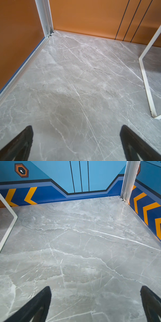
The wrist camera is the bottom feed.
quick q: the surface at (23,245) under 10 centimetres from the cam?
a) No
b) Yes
a
